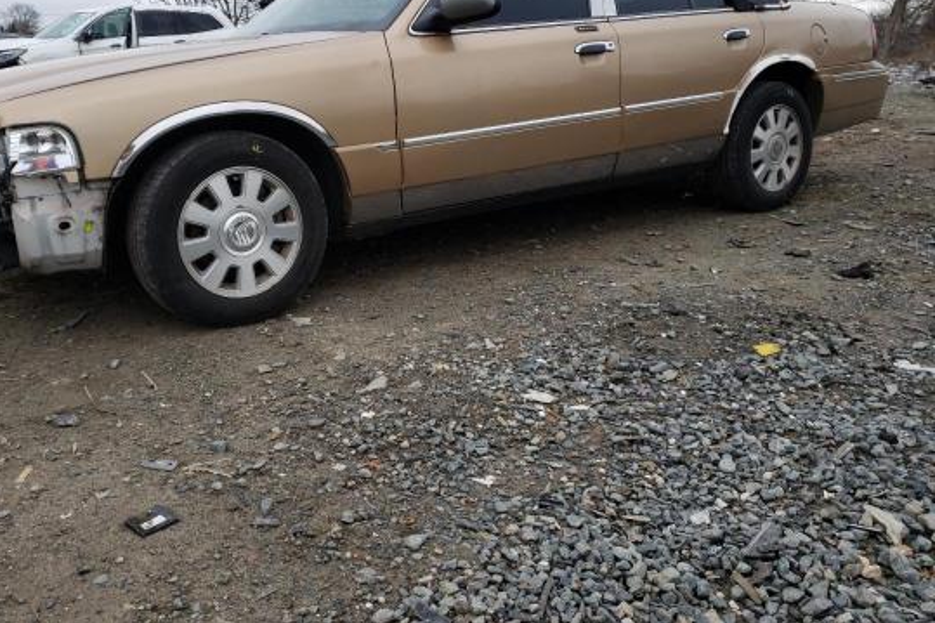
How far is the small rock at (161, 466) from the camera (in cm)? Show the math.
Opposite edges: (139, 465), (178, 465)
Real size ≈ 10.8 cm
Apparent size = 178 − 139 = 39 px
Focal length ≈ 840 px
Depth = focal length × real size ÷ apparent size = 840 × 10.8 ÷ 39 = 232.6 cm
